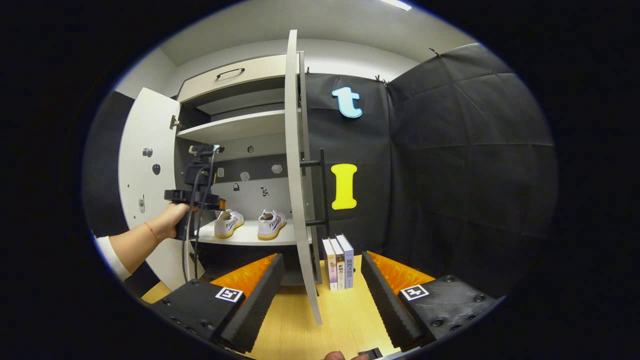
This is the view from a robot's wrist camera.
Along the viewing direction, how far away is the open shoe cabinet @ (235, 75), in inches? about 15.1 in
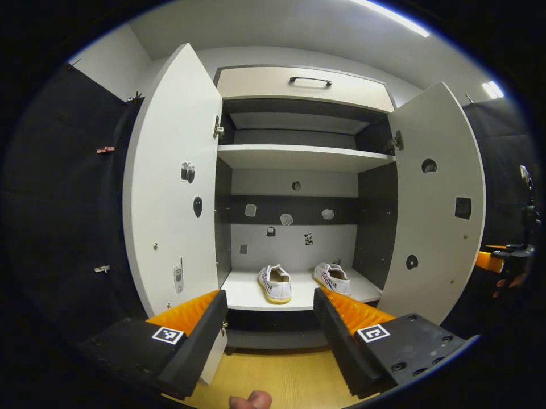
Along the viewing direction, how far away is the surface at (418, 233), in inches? about 12.0 in
